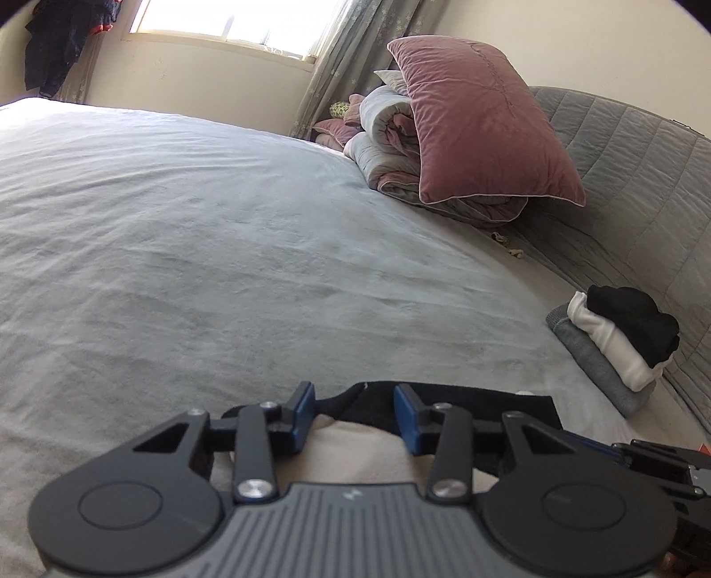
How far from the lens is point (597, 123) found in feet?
2.33

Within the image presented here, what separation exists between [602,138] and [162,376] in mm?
1178

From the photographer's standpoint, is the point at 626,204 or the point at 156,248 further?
the point at 626,204

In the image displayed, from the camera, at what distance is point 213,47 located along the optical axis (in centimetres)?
148.0

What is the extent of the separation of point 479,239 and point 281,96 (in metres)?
1.84

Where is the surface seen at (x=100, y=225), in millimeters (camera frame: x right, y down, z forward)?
(-226, -80, 228)

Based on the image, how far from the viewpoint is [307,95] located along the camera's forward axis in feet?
5.74

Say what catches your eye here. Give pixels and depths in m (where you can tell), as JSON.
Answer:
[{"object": "folded duvet", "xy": [391, 147], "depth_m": 0.775}, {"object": "quilted grey headboard", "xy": [645, 178]}, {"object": "mauve pillow", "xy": [480, 125], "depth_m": 0.589}]

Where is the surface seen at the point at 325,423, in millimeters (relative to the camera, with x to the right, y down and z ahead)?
(-12, 49, 143)

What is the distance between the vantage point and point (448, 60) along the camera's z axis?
635mm

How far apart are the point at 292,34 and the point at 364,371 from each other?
2490 millimetres

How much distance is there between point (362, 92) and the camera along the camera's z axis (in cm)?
185.6

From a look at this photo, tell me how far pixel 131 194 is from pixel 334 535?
1.284 ft

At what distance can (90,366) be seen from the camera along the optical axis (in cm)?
12.7

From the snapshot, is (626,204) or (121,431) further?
(626,204)

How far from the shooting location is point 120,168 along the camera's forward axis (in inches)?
13.68

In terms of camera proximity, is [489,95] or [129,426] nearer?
[129,426]

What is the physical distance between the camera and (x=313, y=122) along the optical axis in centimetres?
183.7
